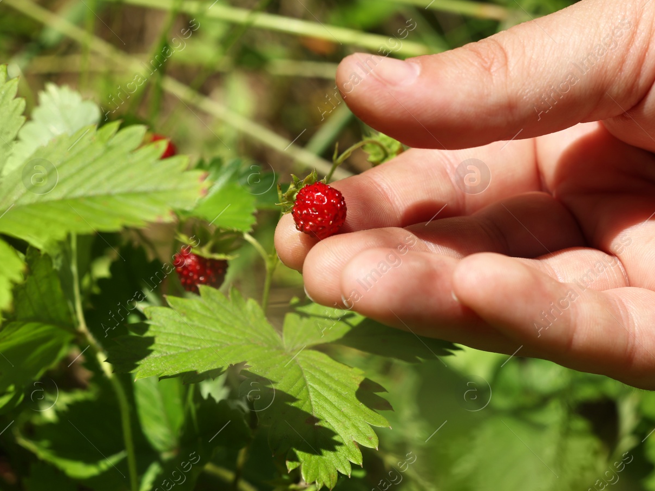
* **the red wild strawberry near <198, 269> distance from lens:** 7.4 inches
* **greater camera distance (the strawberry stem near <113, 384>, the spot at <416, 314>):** the strawberry stem near <113, 384>
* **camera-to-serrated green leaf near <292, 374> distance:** 6.6 inches
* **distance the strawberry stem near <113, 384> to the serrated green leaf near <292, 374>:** 2.0 inches
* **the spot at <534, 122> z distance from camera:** 7.0 inches
